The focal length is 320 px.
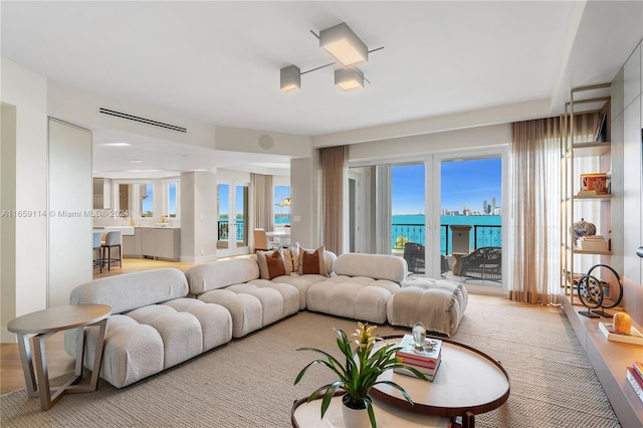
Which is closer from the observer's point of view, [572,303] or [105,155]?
[572,303]

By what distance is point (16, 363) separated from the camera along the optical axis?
274cm

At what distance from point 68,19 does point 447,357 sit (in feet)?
11.9

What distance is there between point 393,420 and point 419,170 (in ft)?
15.5

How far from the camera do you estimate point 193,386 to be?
2.35 meters

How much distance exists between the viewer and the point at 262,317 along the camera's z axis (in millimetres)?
3357

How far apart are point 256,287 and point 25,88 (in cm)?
309

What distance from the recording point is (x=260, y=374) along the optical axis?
2514 mm

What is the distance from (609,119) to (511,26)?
185cm

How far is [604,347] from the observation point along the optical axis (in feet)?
7.54

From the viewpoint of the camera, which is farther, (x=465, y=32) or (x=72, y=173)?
(x=72, y=173)

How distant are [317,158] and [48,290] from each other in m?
4.52

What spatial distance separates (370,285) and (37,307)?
11.8ft

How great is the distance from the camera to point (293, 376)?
8.16ft

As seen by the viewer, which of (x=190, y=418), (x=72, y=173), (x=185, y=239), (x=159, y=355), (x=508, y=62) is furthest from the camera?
(x=185, y=239)

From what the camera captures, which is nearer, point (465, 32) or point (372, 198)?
point (465, 32)

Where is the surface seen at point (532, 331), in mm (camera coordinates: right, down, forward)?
(2276, 1259, 3463)

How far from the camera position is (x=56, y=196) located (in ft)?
11.7

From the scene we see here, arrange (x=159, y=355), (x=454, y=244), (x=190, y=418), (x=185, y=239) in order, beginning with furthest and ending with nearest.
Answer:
(x=185, y=239) > (x=454, y=244) > (x=159, y=355) > (x=190, y=418)

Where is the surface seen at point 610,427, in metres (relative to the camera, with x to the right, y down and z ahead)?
(1.72, 1.27, 1.92)

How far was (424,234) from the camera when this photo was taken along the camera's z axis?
18.3ft

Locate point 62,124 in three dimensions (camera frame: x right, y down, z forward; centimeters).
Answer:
(-293, -102, 364)

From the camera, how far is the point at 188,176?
8.15 metres
